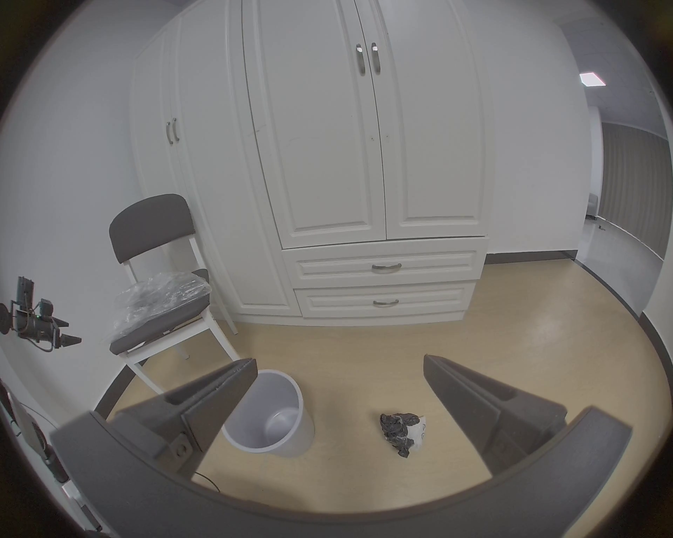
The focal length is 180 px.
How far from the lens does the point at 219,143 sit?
50.9cm

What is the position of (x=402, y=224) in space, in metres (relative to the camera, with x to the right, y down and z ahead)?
(0.227, -0.154, 0.595)

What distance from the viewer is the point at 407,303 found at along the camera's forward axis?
29.59 inches

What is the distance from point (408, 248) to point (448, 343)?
18.63 inches

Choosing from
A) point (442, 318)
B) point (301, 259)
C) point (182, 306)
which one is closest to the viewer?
point (182, 306)

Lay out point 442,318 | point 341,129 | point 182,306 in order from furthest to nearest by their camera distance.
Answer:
point 442,318
point 341,129
point 182,306

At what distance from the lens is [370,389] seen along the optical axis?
1.928 ft

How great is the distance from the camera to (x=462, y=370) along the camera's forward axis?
0.07m

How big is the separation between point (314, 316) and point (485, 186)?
88.1cm

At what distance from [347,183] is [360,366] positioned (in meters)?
0.69

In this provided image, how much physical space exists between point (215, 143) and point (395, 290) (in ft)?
2.98

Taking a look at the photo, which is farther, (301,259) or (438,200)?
(301,259)

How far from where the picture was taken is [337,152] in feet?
1.65

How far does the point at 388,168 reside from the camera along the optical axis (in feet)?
1.67

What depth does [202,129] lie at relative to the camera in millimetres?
479

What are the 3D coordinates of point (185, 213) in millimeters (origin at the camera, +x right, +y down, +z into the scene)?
(-627, -234, 604)

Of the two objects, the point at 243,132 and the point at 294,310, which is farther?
the point at 294,310

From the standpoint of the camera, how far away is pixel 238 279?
818 millimetres

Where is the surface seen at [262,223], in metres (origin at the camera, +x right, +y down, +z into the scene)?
(-0.283, -0.177, 0.654)

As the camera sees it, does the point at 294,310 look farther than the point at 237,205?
Yes

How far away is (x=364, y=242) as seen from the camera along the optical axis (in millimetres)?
642

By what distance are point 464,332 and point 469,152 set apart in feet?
2.45

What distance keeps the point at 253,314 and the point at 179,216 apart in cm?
60.8
